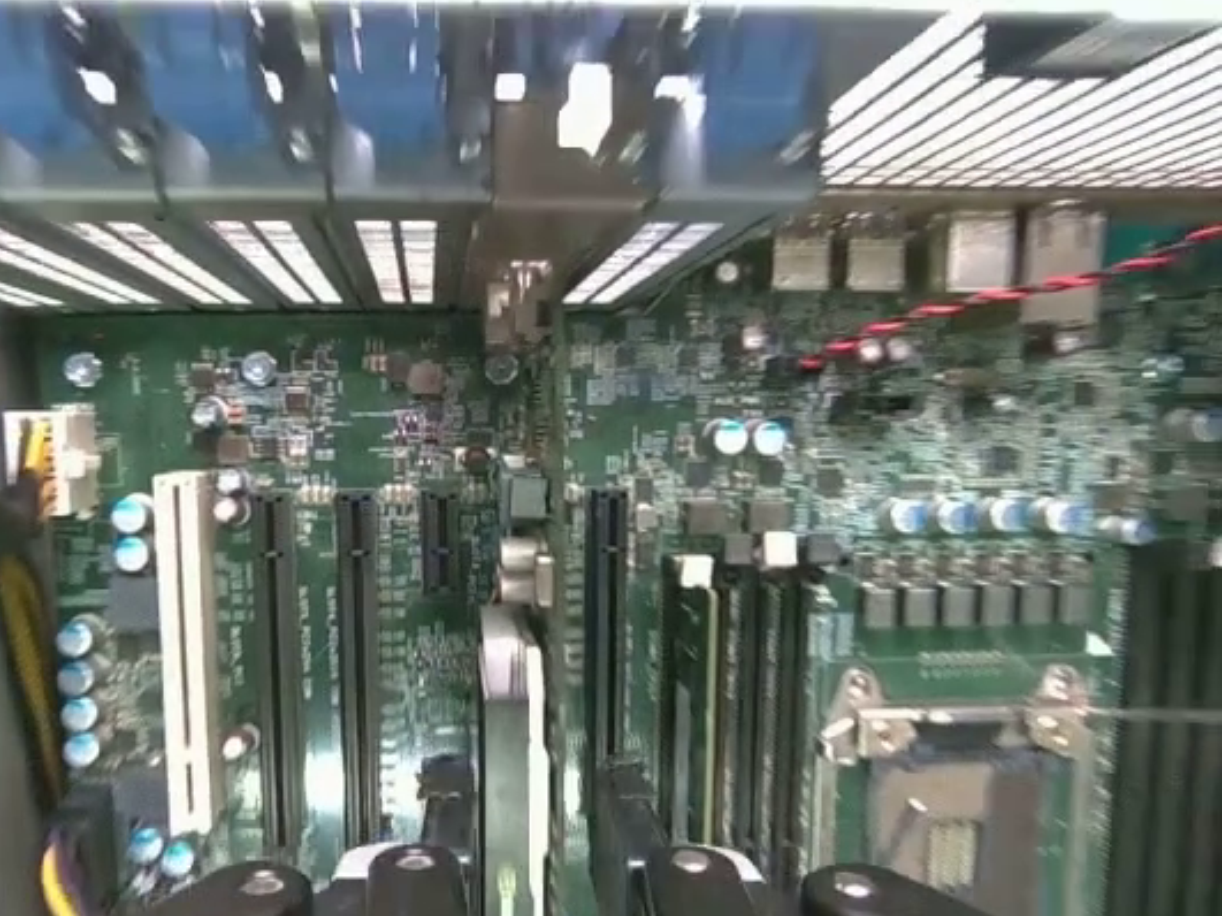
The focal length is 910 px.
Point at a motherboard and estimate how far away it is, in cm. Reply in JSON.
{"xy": [753, 544], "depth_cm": 21.7}
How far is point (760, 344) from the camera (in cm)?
21.7
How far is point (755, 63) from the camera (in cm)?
9.6
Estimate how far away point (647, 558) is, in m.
0.229
